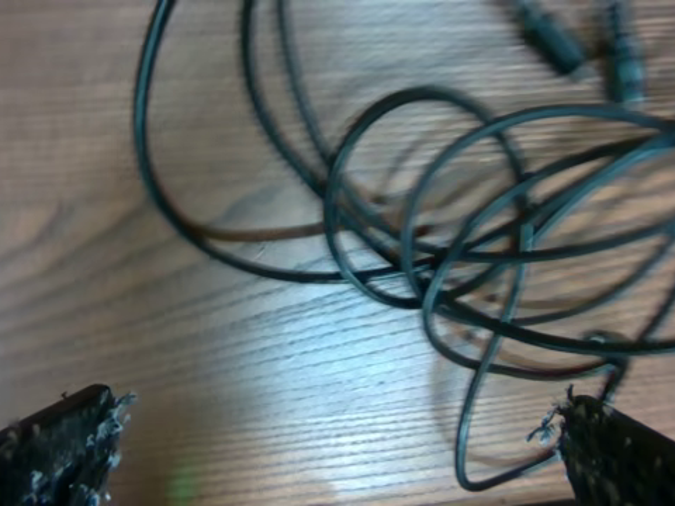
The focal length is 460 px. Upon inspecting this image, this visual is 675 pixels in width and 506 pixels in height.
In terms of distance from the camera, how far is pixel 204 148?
0.563 feet

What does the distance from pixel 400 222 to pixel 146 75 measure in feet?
0.36

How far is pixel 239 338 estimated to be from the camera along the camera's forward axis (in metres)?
0.20

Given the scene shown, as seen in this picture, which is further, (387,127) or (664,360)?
(664,360)

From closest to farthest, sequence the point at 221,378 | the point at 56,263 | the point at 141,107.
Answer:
the point at 141,107 → the point at 56,263 → the point at 221,378

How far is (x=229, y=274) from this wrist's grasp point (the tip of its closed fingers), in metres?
0.11

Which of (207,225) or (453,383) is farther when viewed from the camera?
(453,383)

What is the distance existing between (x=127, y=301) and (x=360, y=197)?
10.8 cm

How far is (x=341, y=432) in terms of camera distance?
0.23 m

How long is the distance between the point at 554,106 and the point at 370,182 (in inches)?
3.01

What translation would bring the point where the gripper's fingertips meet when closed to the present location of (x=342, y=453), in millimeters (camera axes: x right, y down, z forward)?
(2, 70, 142)

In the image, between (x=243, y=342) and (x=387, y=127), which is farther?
(x=243, y=342)

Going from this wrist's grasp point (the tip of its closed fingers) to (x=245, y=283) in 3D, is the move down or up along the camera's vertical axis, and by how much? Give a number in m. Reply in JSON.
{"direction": "up", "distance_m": 0.021}

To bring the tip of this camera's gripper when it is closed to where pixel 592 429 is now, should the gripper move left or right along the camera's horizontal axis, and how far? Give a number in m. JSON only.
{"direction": "right", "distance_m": 0.047}

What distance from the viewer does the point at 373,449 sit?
23.7 centimetres

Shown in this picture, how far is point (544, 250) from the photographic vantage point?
198 mm

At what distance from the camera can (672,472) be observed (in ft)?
0.21

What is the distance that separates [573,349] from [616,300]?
0.03m

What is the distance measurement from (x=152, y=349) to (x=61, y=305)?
4.1 centimetres

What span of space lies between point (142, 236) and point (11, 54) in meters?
0.07

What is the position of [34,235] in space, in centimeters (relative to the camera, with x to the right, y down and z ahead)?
(-11.9, -0.7, 18.0)

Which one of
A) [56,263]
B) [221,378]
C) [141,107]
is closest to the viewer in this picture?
[141,107]

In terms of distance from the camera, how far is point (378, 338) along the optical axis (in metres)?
0.21

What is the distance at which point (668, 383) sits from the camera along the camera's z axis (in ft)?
0.77

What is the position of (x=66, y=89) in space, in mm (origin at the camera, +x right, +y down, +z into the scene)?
(-95, -57, 161)

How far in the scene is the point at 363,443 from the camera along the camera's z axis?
23.5 cm

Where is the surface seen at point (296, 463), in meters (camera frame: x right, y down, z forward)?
(-0.021, 0.109, 0.237)
